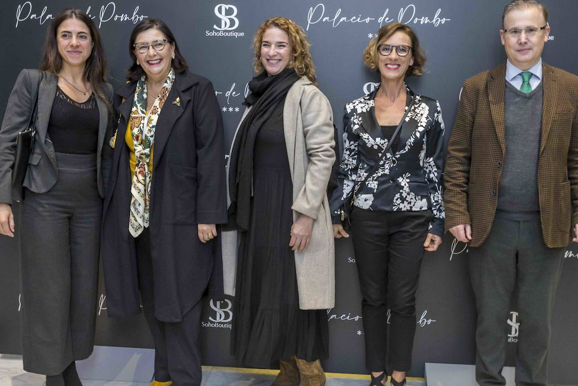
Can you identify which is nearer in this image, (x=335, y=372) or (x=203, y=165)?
(x=203, y=165)

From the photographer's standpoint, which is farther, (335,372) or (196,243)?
(335,372)

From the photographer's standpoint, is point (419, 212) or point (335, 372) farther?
point (335, 372)

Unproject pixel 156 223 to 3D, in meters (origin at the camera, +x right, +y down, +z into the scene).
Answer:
(-0.58, 0.13, 2.62)

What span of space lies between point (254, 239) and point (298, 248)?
21 cm

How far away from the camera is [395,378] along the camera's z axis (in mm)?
2825

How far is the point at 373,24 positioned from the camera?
293 centimetres

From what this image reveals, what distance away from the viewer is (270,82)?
2651mm

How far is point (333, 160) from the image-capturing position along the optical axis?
2.58 m

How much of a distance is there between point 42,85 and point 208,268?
1069 millimetres

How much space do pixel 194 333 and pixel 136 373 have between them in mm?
605

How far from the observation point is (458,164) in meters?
2.69

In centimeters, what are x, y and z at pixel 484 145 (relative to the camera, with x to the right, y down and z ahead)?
(84, -20, 259)

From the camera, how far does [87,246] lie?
2642mm

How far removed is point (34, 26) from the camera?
121 inches

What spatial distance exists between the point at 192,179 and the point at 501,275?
143 cm

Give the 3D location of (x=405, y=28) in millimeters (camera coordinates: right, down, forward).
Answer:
(513, -726, 2639)

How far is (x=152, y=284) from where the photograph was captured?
2757 mm

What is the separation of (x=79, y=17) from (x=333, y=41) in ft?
3.90

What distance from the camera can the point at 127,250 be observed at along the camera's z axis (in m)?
2.68

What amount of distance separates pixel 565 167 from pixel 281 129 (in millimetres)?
1214
